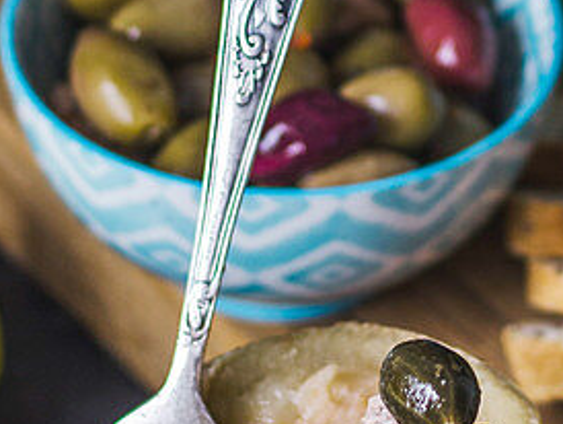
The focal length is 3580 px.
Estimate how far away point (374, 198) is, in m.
0.70
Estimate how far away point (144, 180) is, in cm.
69.6
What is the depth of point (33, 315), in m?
0.79
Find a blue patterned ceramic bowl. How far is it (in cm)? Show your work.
Pixel: (290, 221)
Opposite edges: (23, 130), (535, 116)
Apparent size = √((535 - 23)² + (130 - 116)²) = 512 px
True size ≈ 10.3 cm
Depth = focal length · true size / apparent size = 3580 · 10.3 / 512 = 72.0 cm
